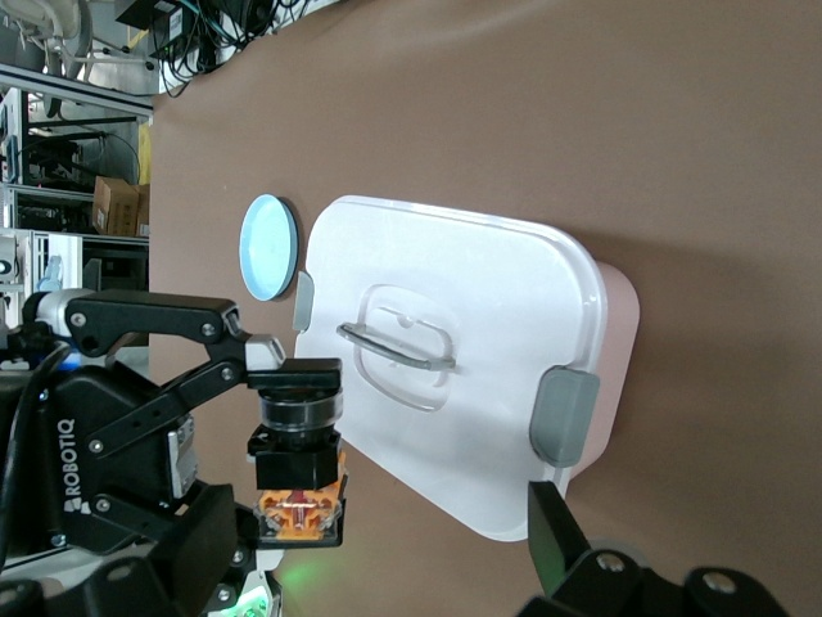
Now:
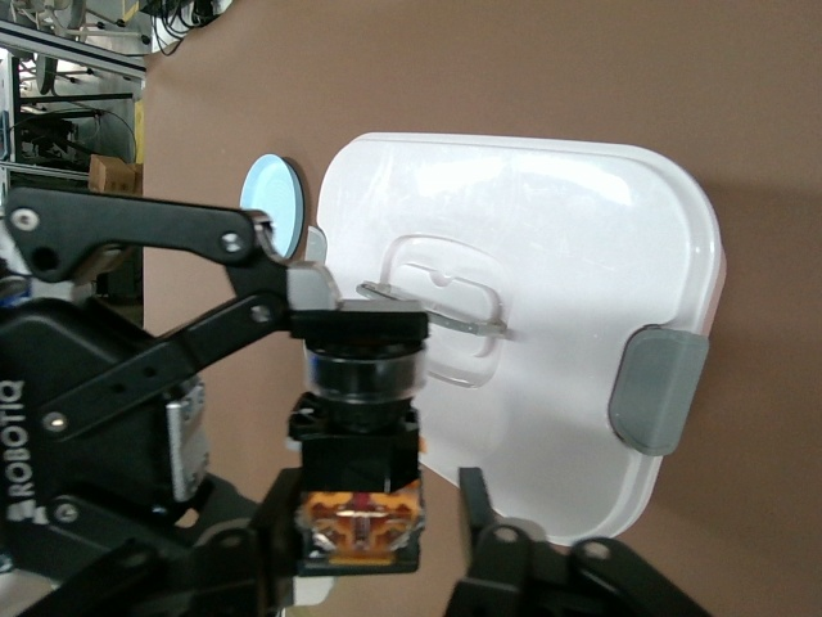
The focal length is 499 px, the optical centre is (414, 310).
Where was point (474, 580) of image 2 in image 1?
on the gripper
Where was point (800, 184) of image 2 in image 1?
[695, 244]
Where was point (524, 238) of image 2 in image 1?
[467, 292]
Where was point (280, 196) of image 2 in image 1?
[277, 232]
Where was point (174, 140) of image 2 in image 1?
[179, 175]
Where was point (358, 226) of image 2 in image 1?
[340, 274]
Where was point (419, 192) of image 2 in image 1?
[388, 249]
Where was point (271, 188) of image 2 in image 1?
[269, 225]
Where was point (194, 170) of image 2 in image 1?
[198, 203]
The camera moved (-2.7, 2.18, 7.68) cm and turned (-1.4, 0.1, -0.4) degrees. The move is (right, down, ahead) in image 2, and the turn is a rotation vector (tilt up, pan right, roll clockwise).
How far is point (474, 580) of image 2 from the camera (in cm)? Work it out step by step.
Match in image 1: it moves with the camera, so can't triangulate
Depth by eye: about 9.4 cm
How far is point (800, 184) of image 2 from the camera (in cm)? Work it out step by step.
Match in image 1: (695, 244)
Lens distortion: small
Without the rotation = (695, 244) rotated by (1.4, -0.1, 0.4) degrees = (695, 234)
Shift in x = 695 - 800 = -105 px
Pixels from centre = 695 - 414 = 281 px
Depth = (focal length * move right - pixels from centre * move ahead) / shift = (499 * (-2.7) - 281 * 7.68) / (-105) = (-1347.3 - 2158.08) / (-105) = -3505.38 / (-105) = 33.4 cm
